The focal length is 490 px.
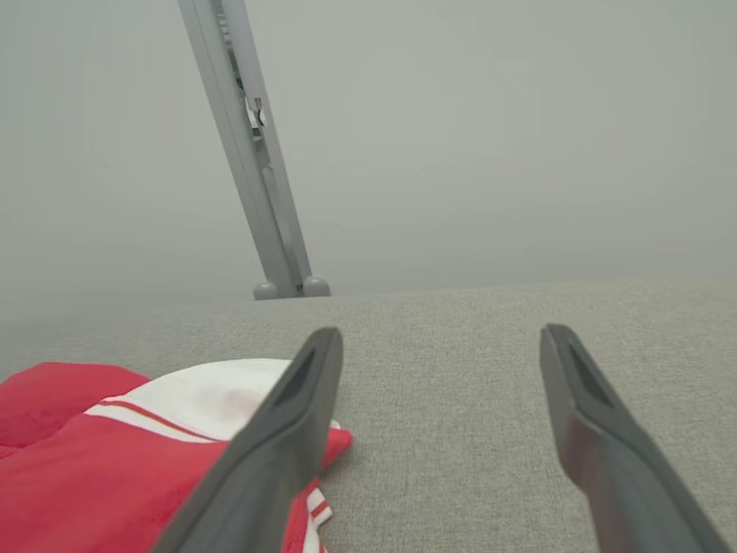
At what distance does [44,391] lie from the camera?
326 mm

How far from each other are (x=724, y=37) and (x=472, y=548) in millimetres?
620

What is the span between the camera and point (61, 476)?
0.789ft

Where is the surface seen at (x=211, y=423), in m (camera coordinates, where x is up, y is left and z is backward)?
(-0.082, 0.086, -0.283)

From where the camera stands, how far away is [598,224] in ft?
2.148

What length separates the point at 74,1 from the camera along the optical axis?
25.00 inches

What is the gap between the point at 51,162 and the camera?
0.747 metres

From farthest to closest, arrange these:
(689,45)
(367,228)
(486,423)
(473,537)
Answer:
(367,228) > (689,45) > (486,423) > (473,537)

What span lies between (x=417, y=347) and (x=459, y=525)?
5.92 inches

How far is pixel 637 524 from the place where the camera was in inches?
2.32

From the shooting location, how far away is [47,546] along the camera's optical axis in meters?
0.191

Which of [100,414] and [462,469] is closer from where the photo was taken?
[462,469]

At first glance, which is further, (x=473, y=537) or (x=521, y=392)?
(x=521, y=392)

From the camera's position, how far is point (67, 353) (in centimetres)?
43.3

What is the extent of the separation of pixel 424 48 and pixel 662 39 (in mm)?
279

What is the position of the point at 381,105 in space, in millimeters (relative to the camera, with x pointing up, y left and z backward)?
(217, -18, -637)

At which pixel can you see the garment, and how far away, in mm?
(28, 477), 241 mm

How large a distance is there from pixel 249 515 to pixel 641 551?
0.167ft
